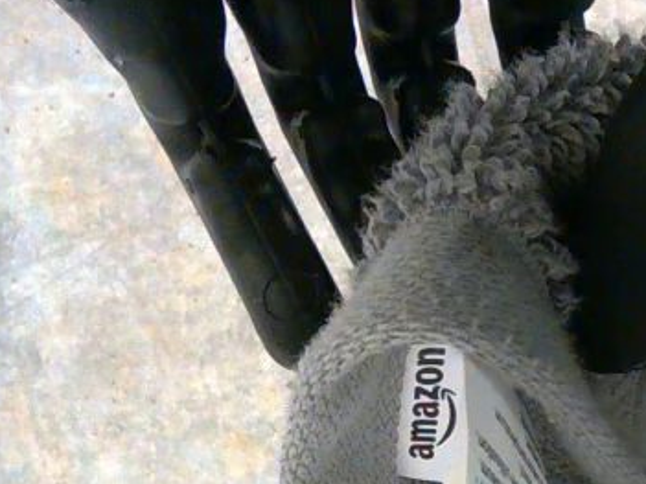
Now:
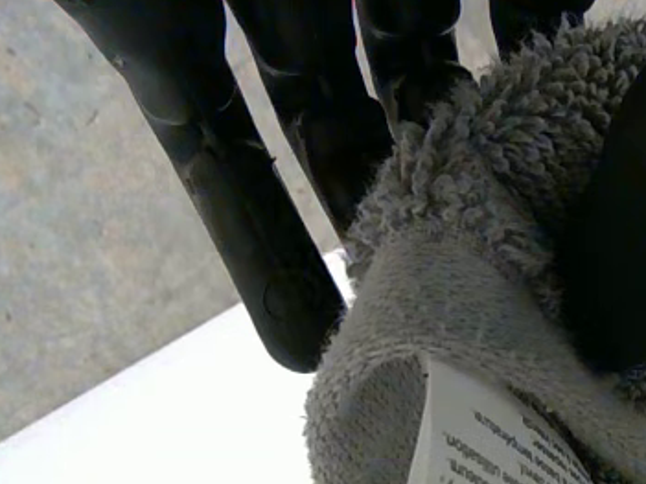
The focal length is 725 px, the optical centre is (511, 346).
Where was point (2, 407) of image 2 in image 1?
out of view
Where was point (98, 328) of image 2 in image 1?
out of view
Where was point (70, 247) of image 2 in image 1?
out of view
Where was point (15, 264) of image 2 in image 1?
out of view
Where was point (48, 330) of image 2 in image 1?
out of view
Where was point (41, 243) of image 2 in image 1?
out of view
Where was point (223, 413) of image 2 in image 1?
out of view
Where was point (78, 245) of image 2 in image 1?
out of view
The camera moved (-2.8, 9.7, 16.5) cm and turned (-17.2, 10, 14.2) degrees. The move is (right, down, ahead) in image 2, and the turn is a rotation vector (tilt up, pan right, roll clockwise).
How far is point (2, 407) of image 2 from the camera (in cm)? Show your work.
In image 1: out of view, so can't triangulate
Estimated depth ≈ 47.9 cm
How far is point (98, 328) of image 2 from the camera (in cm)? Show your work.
In image 1: out of view, so can't triangulate
Estimated depth ≈ 49.4 cm
